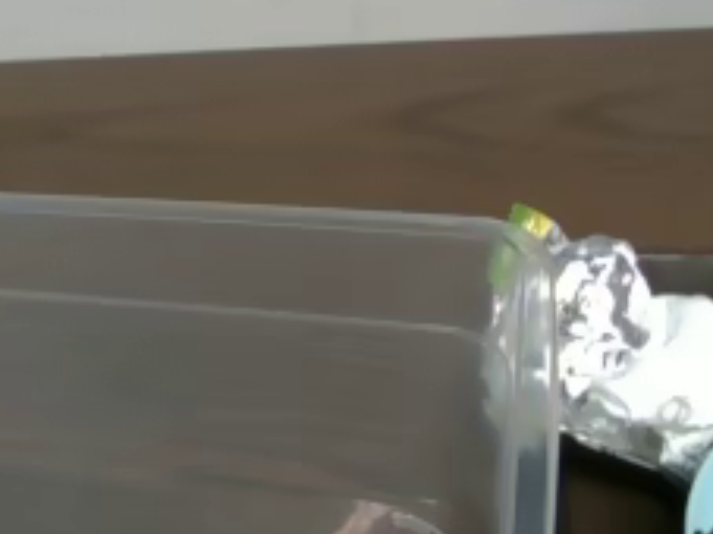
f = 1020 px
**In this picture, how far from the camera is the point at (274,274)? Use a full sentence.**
The point at (274,274) sits 282mm from the camera.

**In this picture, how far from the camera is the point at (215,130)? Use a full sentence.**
The point at (215,130) sits 536mm from the camera.

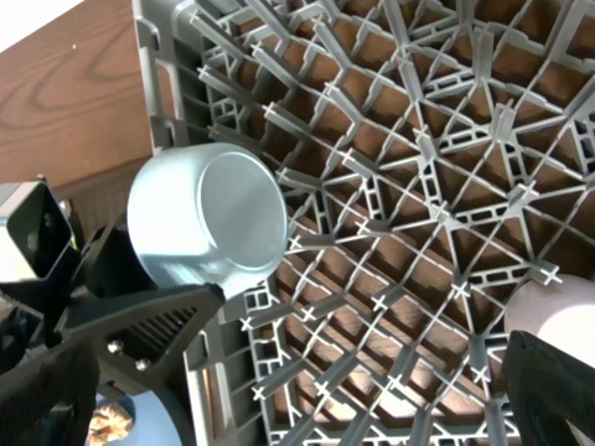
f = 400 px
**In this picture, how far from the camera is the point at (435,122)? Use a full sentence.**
The point at (435,122) sits 342mm from the camera.

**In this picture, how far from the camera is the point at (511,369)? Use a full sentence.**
The point at (511,369) sits 91mm from the camera.

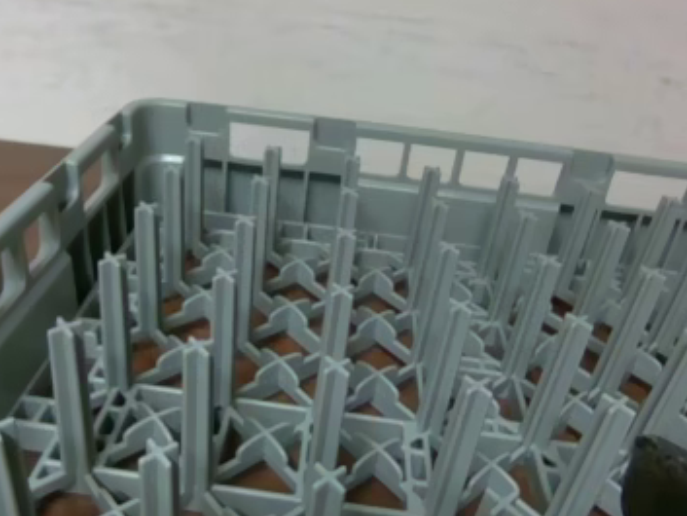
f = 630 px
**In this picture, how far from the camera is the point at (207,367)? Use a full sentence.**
The point at (207,367) sits 237mm from the camera.

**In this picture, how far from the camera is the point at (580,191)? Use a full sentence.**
The point at (580,191) sits 474mm from the camera.

